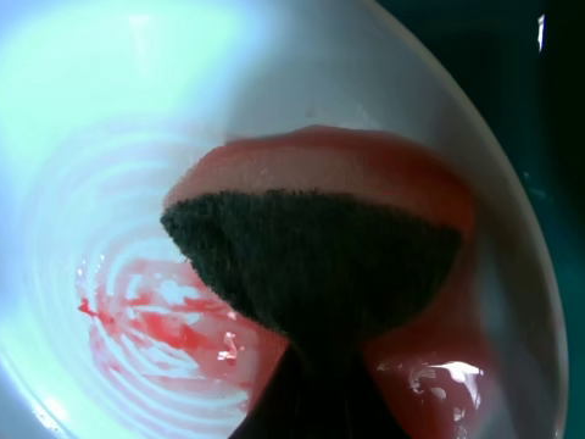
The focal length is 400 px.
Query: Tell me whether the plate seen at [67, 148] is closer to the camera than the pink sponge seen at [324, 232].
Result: No.
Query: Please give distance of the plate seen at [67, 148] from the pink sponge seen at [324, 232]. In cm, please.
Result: It's about 7.8 centimeters.
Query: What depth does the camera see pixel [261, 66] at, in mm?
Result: I'd say 88 millimeters.
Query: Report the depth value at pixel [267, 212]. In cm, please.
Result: Close to 8.6 centimeters.
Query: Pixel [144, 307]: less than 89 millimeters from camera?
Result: No.
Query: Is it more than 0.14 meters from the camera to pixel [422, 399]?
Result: No.
